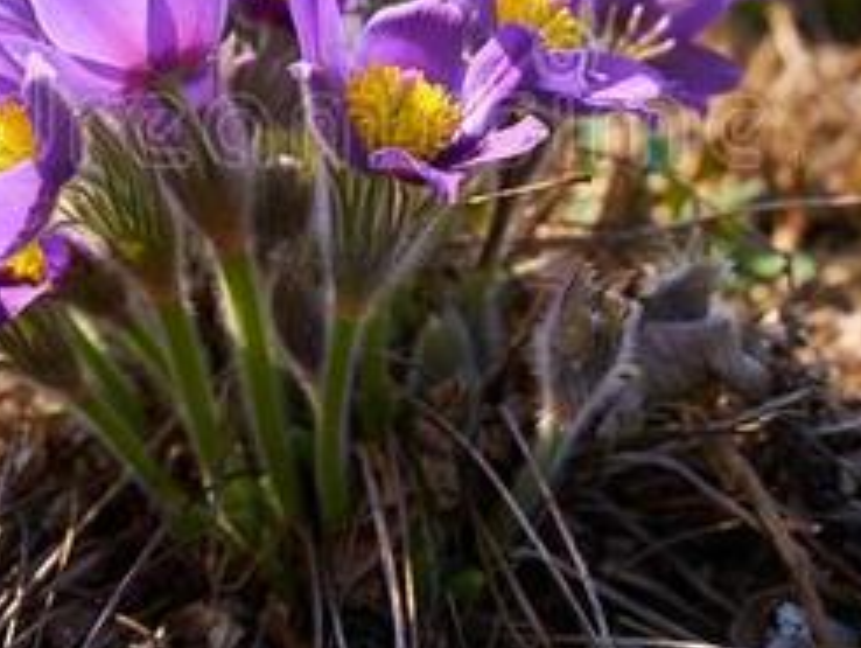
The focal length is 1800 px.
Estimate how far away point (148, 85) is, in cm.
31.3
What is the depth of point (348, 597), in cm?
37.4
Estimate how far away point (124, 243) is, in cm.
33.2
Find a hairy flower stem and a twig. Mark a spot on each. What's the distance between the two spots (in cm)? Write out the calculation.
Hairy flower stem: at (264, 380), depth ≈ 35.8 cm
Twig: at (789, 204), depth ≈ 38.5 cm
Gap across the image ≈ 11.5 cm
Depth gap = 38.5 - 35.8 = 2.7 cm
Straight-line distance = sqrt(gap across the image^2 + depth gap^2) = sqrt(11.5^2 + 2.7^2) = 11.8 cm
